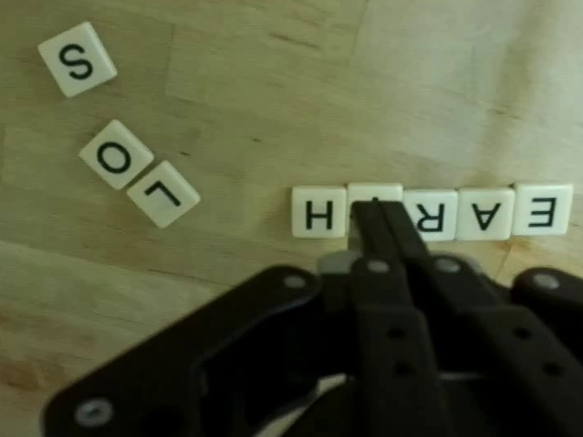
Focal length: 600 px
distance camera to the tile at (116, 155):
20.2 centimeters
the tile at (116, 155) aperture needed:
1.9 centimeters
